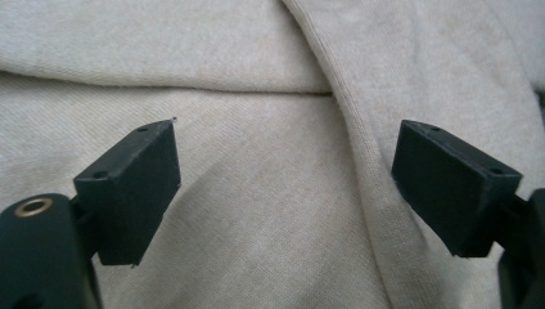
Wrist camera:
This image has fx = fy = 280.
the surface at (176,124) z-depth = 12 cm
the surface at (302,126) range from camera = 12 cm
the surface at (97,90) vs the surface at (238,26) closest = the surface at (97,90)
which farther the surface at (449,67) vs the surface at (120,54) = the surface at (449,67)
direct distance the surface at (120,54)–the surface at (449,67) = 17 cm
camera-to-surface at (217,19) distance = 15 cm
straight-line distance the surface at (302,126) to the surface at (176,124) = 5 cm
